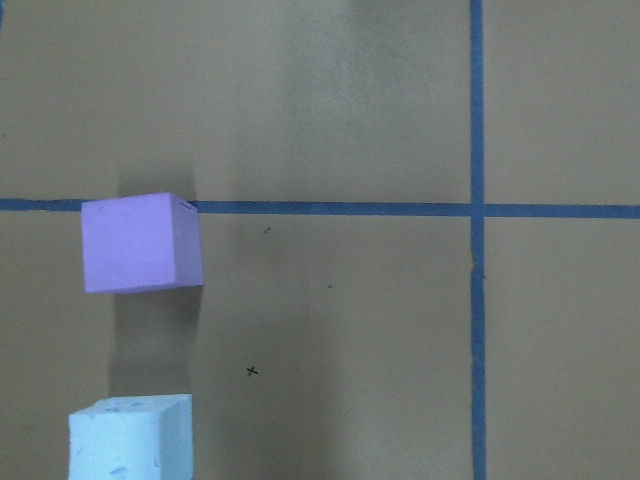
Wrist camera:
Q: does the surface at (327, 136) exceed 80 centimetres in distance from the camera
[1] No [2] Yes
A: [1] No
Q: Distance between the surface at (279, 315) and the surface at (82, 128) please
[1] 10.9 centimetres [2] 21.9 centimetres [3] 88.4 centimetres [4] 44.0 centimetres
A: [2] 21.9 centimetres
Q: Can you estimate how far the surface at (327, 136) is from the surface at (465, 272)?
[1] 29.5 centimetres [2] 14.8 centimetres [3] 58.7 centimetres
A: [2] 14.8 centimetres
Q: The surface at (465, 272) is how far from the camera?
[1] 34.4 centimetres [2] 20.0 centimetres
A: [1] 34.4 centimetres
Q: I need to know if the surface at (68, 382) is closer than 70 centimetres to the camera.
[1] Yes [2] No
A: [1] Yes
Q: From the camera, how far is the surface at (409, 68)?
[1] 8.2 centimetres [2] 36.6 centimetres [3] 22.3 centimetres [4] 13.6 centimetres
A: [2] 36.6 centimetres
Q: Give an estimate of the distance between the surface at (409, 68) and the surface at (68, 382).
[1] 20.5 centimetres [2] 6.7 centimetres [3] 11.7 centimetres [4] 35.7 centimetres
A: [4] 35.7 centimetres
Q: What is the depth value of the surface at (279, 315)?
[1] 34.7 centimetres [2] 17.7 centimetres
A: [1] 34.7 centimetres
